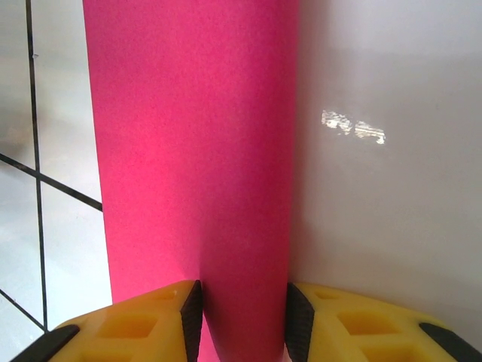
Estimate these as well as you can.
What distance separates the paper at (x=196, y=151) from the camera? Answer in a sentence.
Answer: It's roughly 8.3 centimetres from the lens.
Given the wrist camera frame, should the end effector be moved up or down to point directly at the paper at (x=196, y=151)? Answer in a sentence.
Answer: It has to go up to point at the paper at (x=196, y=151).
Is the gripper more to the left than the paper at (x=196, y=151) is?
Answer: Nope.
